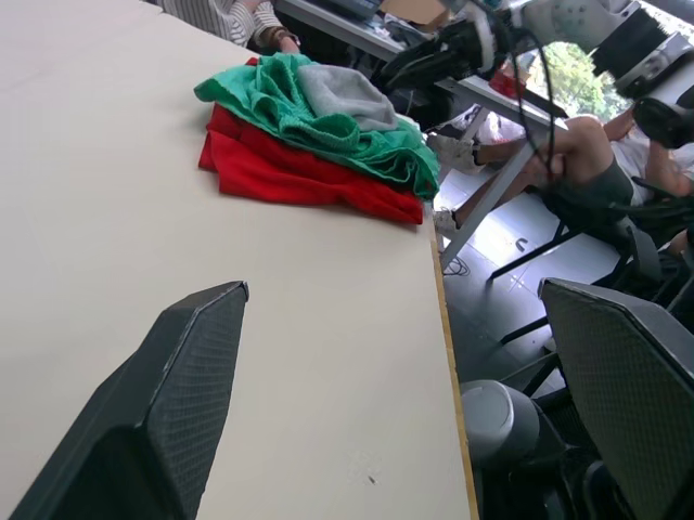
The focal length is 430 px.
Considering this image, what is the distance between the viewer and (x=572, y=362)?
0.090 metres

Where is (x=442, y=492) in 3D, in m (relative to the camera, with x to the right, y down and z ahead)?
(0.050, 0.120, 0.217)

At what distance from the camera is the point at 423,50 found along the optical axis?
47.4 cm

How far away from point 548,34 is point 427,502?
430 millimetres

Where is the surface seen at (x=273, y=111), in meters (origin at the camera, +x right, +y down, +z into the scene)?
(-0.066, -0.137, 0.397)

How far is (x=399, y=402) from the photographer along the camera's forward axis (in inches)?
9.70

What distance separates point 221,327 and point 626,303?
0.074 meters

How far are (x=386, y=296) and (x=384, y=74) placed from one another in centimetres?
30.4

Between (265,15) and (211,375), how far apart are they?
3.279 feet

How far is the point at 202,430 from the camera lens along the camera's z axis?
7.1cm

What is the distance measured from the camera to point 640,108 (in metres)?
0.368

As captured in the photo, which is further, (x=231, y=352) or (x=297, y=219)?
(x=297, y=219)

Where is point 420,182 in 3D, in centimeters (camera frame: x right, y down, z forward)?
(7.5, -7.6, 42.7)

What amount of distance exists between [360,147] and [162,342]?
1.232 feet

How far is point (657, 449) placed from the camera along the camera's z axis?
0.207ft

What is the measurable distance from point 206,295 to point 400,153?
36.2 cm

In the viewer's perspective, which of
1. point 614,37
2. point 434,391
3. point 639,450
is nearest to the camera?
point 639,450

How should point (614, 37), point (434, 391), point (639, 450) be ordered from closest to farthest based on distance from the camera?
1. point (639, 450)
2. point (434, 391)
3. point (614, 37)

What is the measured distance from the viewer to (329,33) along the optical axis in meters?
0.937

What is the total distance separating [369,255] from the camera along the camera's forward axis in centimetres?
33.6

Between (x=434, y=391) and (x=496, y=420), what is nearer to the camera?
(x=434, y=391)

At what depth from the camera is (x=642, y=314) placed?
71 millimetres

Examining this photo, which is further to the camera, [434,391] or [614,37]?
[614,37]
